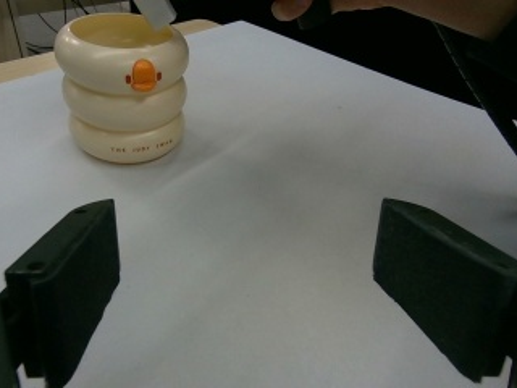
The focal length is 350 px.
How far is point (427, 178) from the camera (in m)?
0.347
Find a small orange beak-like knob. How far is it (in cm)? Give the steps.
Position in the image: (144, 76)
Opposite edges: (132, 87), (153, 67)
Span in pixels = sqrt((153 - 132)^2 + (87 - 67)^2) = 29 px
True span ≈ 2.1 cm
Depth = focal length * true span / span in pixels = 350 * 2.1 / 29 = 25.3 cm
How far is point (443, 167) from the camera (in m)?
0.367
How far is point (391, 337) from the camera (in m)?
0.217
